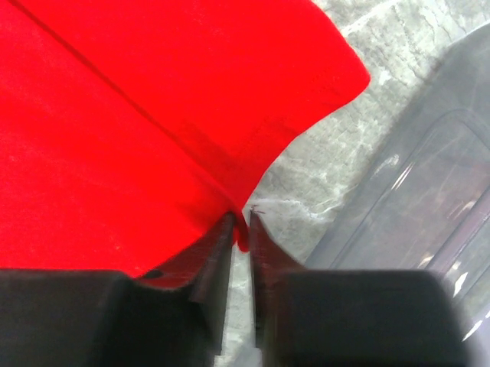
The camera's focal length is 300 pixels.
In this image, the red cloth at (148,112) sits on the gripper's left.
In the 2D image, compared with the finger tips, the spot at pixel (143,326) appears lower.
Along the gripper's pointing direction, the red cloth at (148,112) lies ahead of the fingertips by 3.2 centimeters.
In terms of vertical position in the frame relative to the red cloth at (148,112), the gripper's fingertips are further down.
